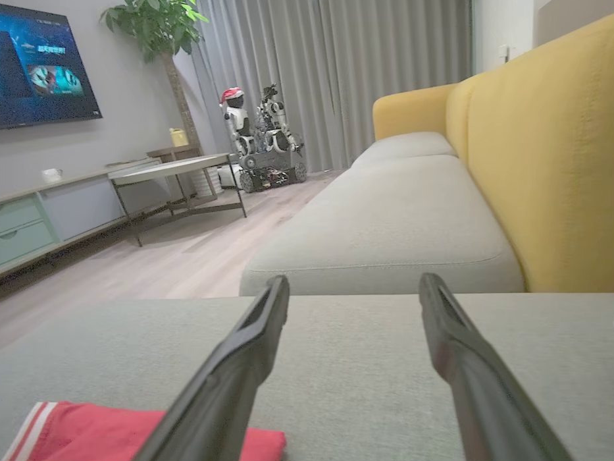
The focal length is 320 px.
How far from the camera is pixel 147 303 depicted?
558mm

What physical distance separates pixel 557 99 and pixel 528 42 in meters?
1.427

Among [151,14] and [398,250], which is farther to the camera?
[151,14]

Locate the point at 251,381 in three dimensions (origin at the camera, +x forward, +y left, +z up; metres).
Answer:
(0.078, 0.014, -0.037)

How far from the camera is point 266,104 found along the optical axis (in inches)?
140.76

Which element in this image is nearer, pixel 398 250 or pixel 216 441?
pixel 216 441

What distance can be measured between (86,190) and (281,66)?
2347 millimetres

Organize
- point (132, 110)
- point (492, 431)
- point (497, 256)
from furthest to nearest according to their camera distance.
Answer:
point (132, 110) → point (497, 256) → point (492, 431)

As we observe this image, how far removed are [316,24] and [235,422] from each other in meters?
3.983

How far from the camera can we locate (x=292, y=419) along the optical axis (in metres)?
0.244

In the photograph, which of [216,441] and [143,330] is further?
[143,330]

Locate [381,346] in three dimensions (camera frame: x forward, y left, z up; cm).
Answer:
(30.3, -7.2, -11.4)

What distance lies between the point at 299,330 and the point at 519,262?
0.449 meters

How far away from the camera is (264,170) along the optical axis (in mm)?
3511

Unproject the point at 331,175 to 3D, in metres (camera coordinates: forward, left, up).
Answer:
(3.606, -0.274, 0.597)

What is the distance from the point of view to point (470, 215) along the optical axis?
0.676 meters

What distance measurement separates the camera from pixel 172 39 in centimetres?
322.6

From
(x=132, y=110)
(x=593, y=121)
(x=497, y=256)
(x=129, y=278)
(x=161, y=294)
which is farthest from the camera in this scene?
(x=132, y=110)

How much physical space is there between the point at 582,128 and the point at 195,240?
6.935ft

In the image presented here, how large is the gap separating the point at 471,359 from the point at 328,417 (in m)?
0.205

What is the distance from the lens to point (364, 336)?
0.325 meters

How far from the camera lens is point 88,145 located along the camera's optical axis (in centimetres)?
262.2

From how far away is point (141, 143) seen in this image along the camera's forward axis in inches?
120.00
